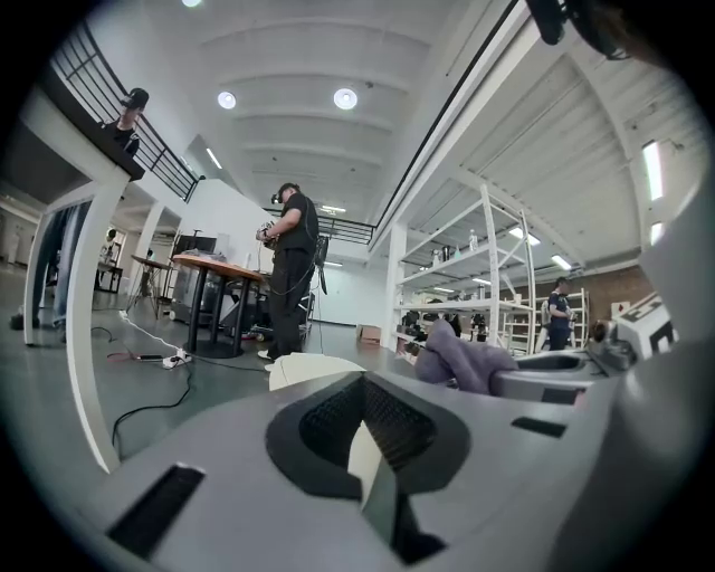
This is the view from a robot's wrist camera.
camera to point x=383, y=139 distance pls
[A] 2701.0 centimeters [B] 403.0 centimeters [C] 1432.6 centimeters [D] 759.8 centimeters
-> B
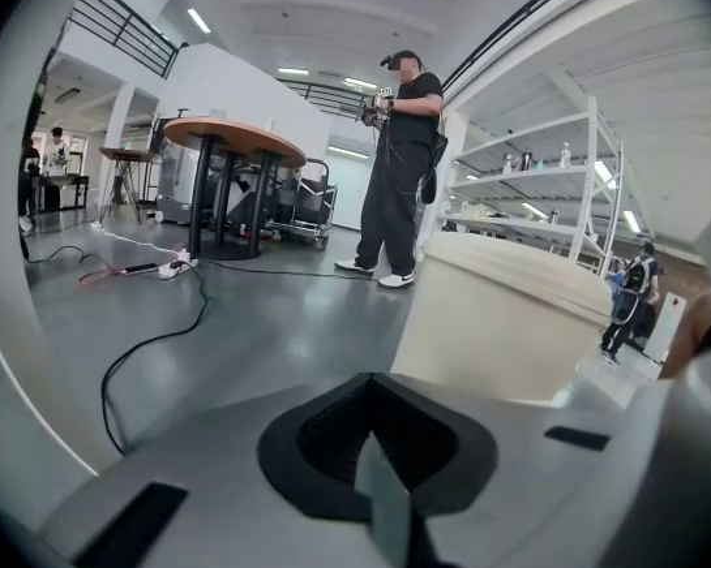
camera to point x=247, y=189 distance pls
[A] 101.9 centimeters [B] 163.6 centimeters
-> B
